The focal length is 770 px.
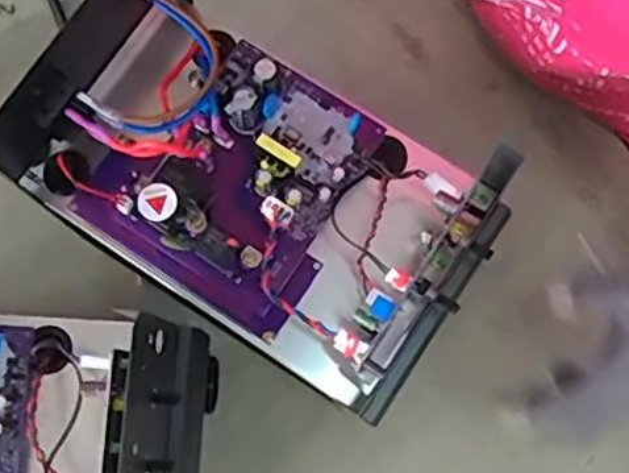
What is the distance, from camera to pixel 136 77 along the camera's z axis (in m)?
0.47

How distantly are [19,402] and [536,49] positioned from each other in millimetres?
346

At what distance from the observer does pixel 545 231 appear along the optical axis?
0.57m

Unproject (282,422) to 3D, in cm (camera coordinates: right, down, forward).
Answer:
(-2.3, 13.0, 53.8)

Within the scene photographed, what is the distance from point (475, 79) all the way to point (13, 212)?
1.177 feet

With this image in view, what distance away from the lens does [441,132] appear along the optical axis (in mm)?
596

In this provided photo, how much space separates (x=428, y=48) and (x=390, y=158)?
0.18 metres

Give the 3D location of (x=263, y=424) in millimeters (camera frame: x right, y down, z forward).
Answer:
(-36, 131, 536)

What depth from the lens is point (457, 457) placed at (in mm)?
531

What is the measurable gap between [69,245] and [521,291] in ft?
1.11

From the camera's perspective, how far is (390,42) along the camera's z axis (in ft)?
1.96

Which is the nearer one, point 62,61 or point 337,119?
point 62,61

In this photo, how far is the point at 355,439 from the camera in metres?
0.54

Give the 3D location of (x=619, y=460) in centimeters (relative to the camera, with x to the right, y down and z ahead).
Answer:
(21.0, 15.4, 53.4)

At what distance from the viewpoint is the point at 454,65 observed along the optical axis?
1.944 feet

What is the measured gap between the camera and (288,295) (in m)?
0.42

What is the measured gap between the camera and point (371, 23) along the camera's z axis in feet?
1.97

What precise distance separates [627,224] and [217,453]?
1.100 feet

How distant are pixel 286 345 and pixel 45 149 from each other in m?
0.17
